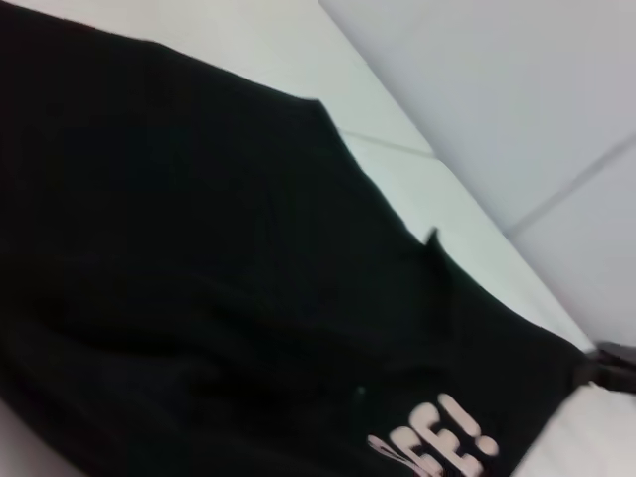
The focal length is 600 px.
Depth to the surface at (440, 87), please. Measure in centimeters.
The distance between the lens and the surface at (440, 87) is 99.1cm.

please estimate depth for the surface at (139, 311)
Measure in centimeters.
The distance between the lens and the surface at (139, 311) is 29.3cm.

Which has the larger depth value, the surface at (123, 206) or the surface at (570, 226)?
Looking at the surface at (123, 206) and the surface at (570, 226), the one further back is the surface at (570, 226).

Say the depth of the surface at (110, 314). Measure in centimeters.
The surface at (110, 314) appears at a camera distance of 28.0cm.

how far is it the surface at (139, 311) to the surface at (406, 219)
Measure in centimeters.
The vector from the surface at (139, 311) to the surface at (406, 219) has a length of 42.9cm.

